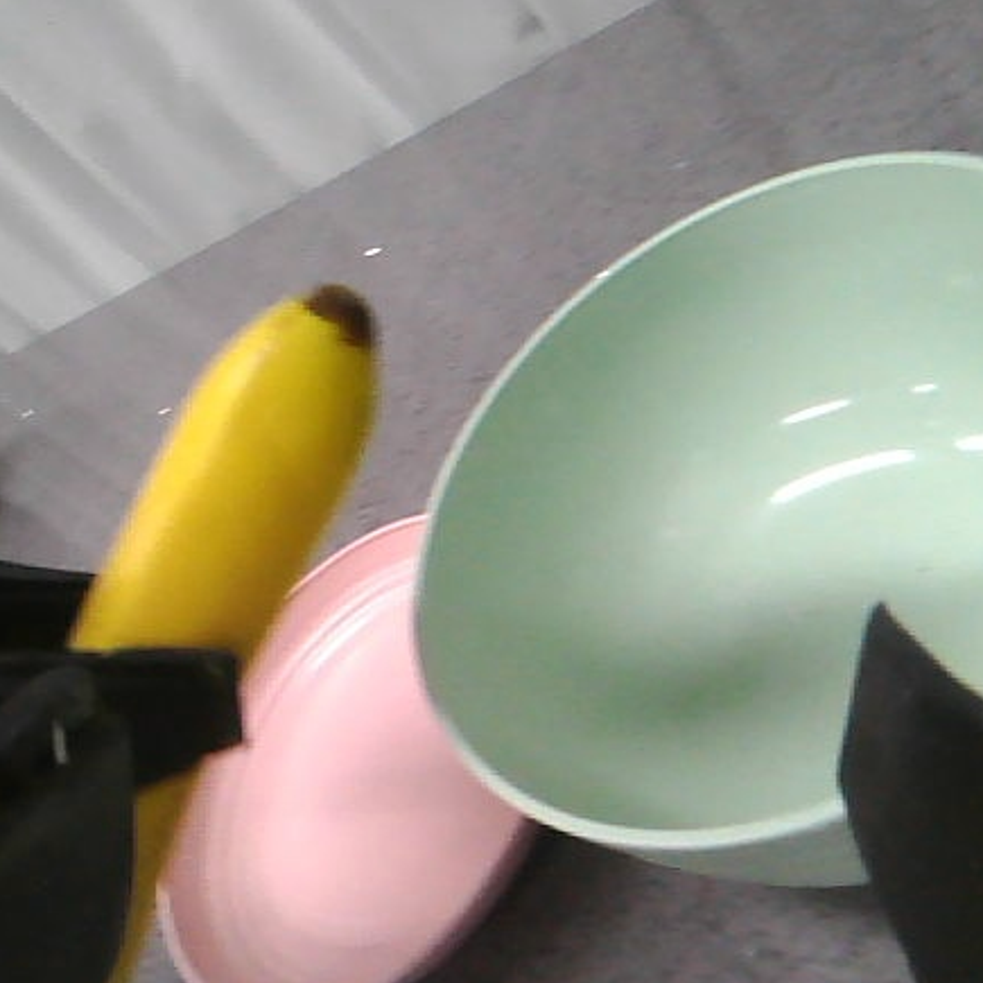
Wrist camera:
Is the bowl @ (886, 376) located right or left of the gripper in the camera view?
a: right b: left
a

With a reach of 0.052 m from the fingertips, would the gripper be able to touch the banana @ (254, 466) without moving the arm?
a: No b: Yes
a

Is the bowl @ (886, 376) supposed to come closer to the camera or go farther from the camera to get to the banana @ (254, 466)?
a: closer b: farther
a

